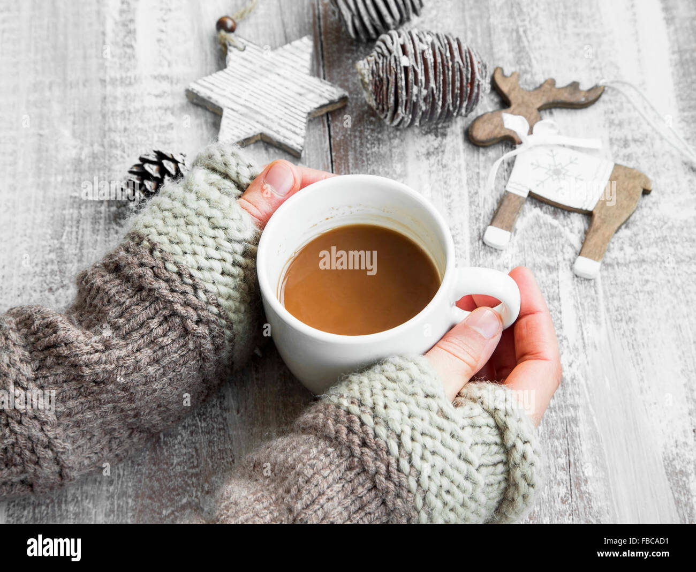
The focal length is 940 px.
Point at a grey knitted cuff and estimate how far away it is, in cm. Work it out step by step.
Pixel: (211, 237)
Opposite edges: (195, 160), (243, 360)
Apparent size = sqrt((243 - 195)^2 + (360 - 160)^2) = 206 px
True size ≈ 9.3 cm
Distance = focal length * true size / apparent size = 940 * 9.3 / 206 = 42.4 cm
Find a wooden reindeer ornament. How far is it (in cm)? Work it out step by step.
Pixel: (554, 167)
Opposite edges: (494, 72), (609, 239)
Apparent size = sqrt((609 - 494)^2 + (239 - 72)^2) = 203 px
True size ≈ 11.0 cm
Distance = focal length * true size / apparent size = 940 * 11.0 / 203 = 50.9 cm
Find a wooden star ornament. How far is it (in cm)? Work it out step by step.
Pixel: (266, 94)
Opposite edges: (187, 94), (347, 94)
Apparent size = 347 - 187 = 160 px
True size ≈ 8.8 cm
Distance = focal length * true size / apparent size = 940 * 8.8 / 160 = 51.7 cm
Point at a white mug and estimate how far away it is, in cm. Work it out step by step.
Pixel: (383, 212)
Opposite edges: (258, 275), (515, 283)
Apparent size = sqrt((515 - 258)^2 + (283 - 275)^2) = 257 px
True size ≈ 11.4 cm
Distance = focal length * true size / apparent size = 940 * 11.4 / 257 = 41.7 cm
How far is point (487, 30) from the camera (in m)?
0.548
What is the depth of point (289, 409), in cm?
46.9
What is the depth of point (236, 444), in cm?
46.3
